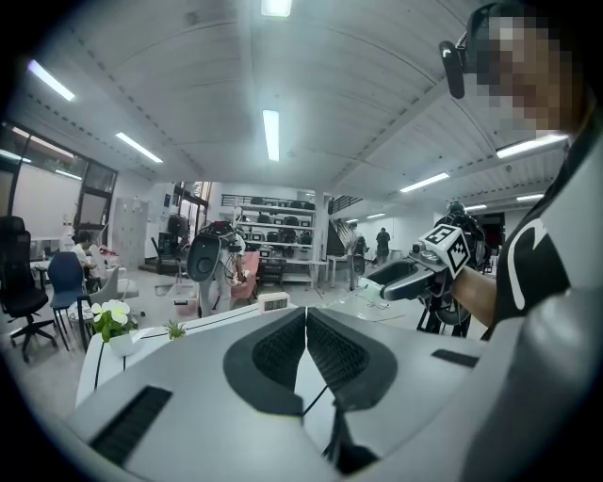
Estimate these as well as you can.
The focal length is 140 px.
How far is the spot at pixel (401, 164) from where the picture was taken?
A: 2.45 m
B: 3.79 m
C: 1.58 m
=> A
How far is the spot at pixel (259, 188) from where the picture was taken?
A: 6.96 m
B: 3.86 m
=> A
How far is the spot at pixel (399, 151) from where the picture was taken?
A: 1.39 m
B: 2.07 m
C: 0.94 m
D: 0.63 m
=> B
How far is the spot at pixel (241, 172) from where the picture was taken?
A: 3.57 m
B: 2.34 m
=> A
